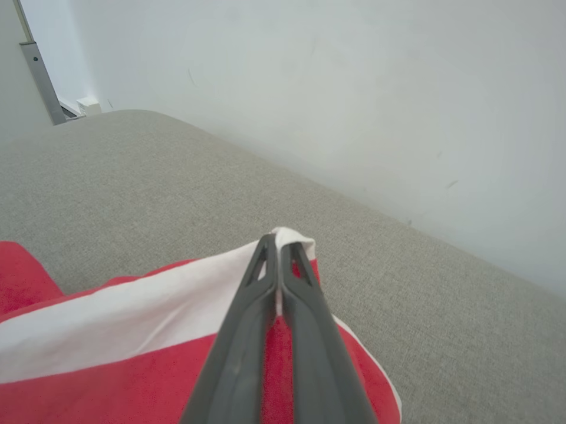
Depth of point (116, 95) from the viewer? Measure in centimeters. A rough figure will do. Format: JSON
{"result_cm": 87}
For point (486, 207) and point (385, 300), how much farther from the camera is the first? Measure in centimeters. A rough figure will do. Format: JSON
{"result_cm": 16}
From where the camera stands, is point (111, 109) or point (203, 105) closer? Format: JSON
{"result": "point (203, 105)"}
